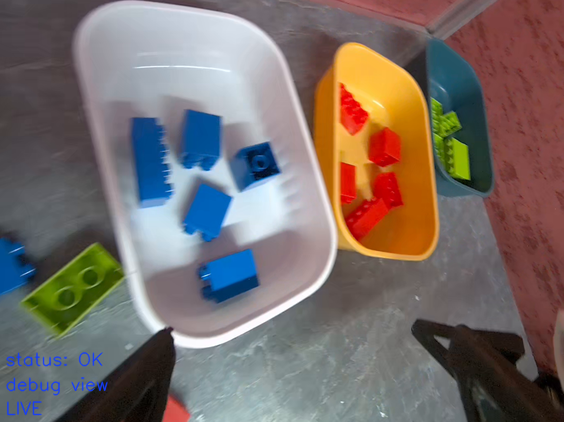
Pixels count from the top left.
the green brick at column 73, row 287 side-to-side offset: 160 mm to the left
